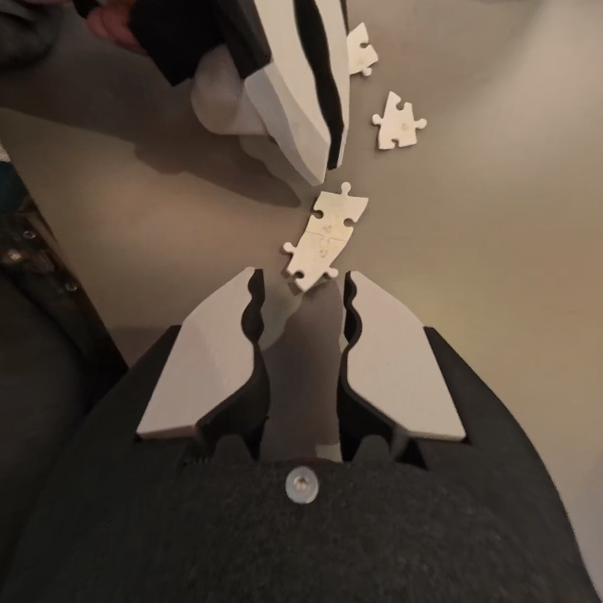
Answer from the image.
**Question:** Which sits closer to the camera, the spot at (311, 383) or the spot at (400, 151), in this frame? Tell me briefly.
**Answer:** The spot at (311, 383) is in front.

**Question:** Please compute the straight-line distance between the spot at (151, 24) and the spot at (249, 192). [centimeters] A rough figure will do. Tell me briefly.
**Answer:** The distance is about 8 centimetres.

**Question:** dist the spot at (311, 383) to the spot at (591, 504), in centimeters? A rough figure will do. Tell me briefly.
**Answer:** It comes to 16 centimetres.

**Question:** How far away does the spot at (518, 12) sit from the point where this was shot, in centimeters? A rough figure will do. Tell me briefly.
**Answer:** Close to 19 centimetres.

